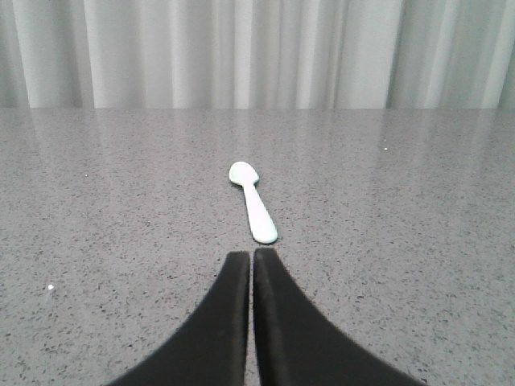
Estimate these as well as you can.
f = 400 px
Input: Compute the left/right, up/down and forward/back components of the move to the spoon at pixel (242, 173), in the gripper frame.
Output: left by 0.2 cm, then down by 9.2 cm, then forward by 32.3 cm
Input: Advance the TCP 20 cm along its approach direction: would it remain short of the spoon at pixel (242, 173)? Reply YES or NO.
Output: YES
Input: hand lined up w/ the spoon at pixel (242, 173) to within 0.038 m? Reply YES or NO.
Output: NO
